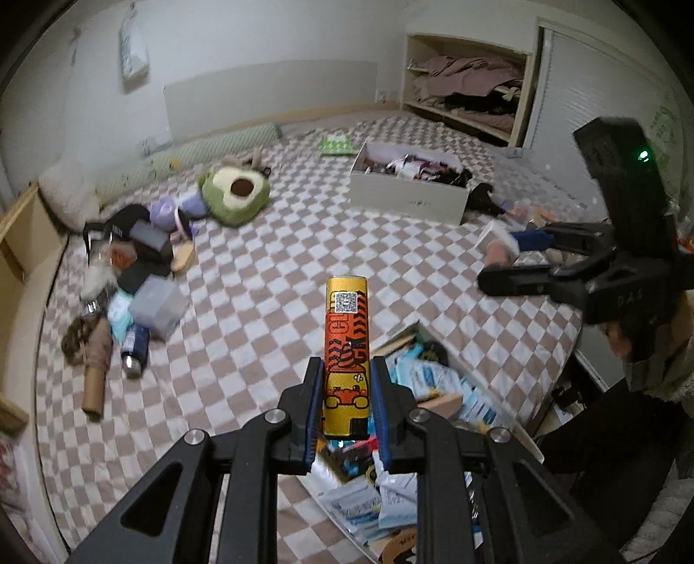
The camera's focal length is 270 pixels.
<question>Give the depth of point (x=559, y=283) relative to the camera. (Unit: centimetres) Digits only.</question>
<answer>10.5</answer>
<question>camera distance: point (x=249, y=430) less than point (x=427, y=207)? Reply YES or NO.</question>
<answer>YES</answer>
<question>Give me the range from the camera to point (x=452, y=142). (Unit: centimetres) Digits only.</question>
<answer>108.6</answer>
